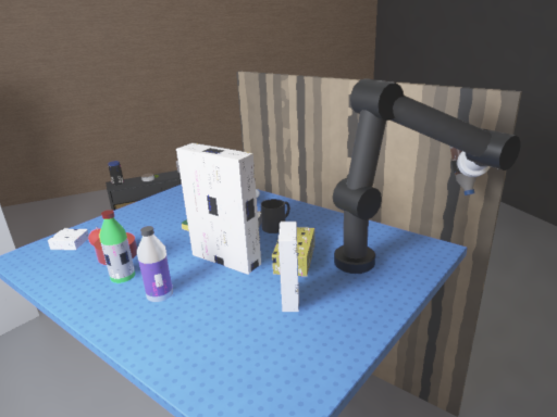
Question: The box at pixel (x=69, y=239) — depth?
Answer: 4.4 ft

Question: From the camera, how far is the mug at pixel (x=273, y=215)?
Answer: 4.4 ft

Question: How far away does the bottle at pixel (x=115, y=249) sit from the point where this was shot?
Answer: 3.7 ft

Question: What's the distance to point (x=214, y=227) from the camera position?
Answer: 3.9 ft

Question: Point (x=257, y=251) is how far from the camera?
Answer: 3.9 ft

